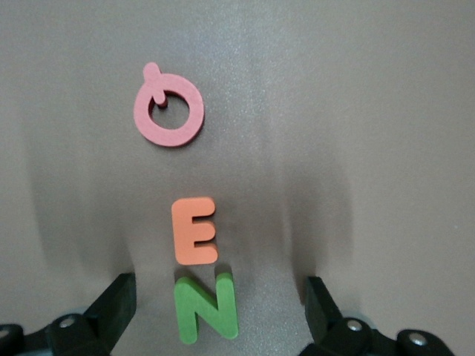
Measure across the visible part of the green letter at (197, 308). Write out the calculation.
Physical span ~ 2.9 cm
Edge pixels: (176, 311), (235, 305)
Apparent span = sqrt((235 - 176)**2 + (311 - 305)**2) = 59 px
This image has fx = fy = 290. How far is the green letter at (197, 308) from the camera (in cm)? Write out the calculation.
Depth = focal length * physical span / apparent span = 290 * 2.9 / 59 = 14.3 cm
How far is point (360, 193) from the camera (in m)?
0.145
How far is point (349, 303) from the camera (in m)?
0.150
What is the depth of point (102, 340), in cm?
11.3
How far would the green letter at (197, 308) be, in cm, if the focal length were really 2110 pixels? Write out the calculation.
Depth = focal length * physical span / apparent span = 2110 * 2.9 / 59 = 103.7 cm
